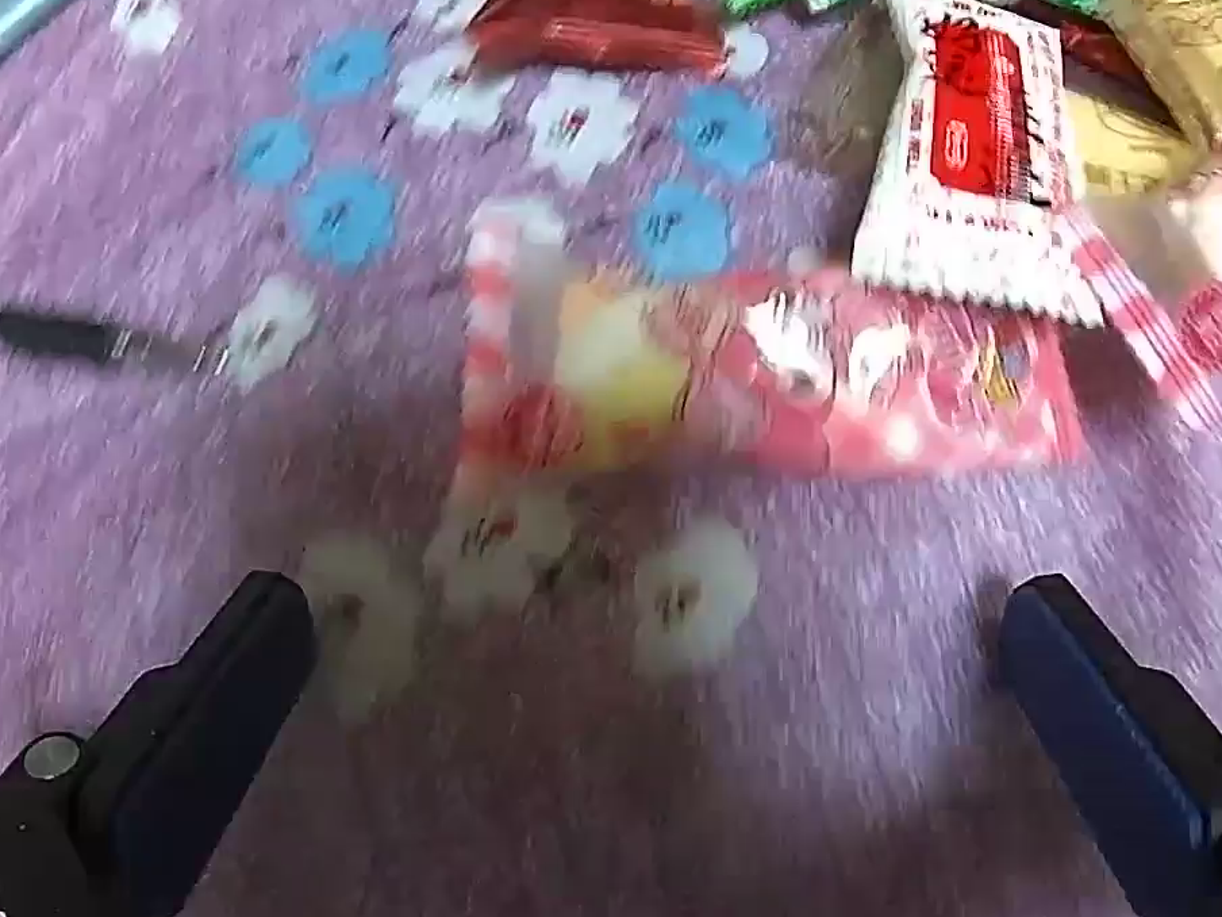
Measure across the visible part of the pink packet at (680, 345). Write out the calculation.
True size ~ 9.2 cm
Edges: (466, 358), (1050, 325)
Apparent size = sqrt((1050 - 466)**2 + (358 - 325)**2) = 585 px
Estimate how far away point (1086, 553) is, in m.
0.12
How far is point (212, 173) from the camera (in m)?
0.15
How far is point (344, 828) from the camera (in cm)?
9.6
